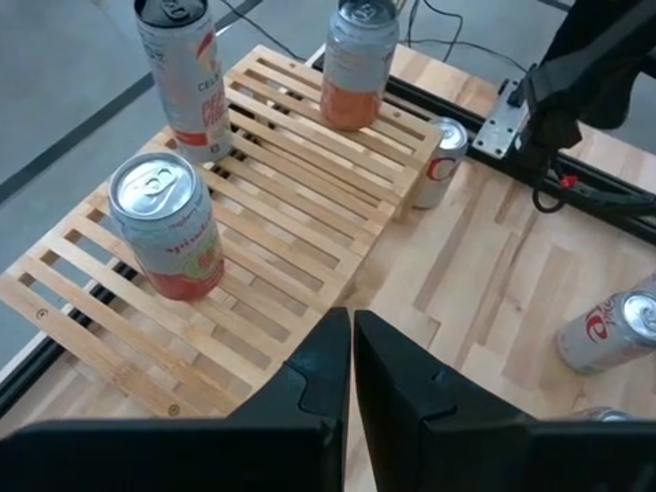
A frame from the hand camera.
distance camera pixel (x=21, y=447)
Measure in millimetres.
33 millimetres.
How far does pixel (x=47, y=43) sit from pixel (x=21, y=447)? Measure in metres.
2.512 metres.
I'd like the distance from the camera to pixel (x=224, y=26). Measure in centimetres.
215.6 centimetres.
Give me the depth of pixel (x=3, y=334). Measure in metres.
1.305 metres.
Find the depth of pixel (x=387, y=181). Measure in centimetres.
45.6 centimetres.
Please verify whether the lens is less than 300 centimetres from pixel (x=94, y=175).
Yes.
